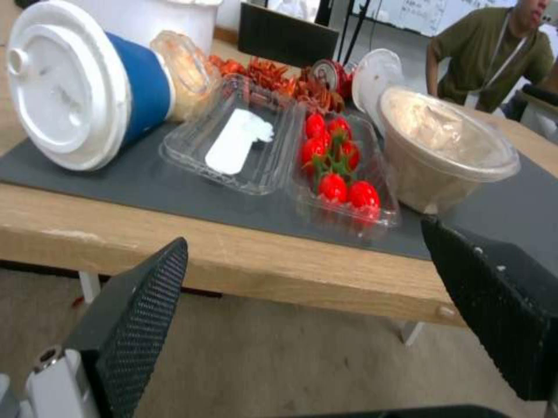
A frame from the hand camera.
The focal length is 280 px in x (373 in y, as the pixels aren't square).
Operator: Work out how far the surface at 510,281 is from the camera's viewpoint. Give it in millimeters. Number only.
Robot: 79
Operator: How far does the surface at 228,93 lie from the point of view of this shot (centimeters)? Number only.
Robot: 37
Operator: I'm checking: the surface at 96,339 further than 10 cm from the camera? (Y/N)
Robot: N.
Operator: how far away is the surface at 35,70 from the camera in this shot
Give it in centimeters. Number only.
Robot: 19
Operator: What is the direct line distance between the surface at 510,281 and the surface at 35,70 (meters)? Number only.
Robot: 0.27
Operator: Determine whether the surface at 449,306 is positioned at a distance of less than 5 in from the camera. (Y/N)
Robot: N.
